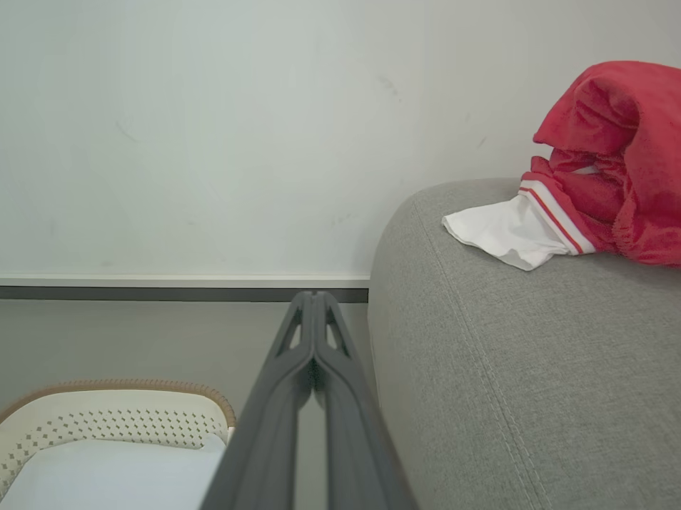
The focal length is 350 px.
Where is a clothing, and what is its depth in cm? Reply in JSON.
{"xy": [640, 161], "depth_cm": 24.8}
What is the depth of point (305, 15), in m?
0.469
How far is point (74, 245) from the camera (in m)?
0.709
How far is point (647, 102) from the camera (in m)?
0.247
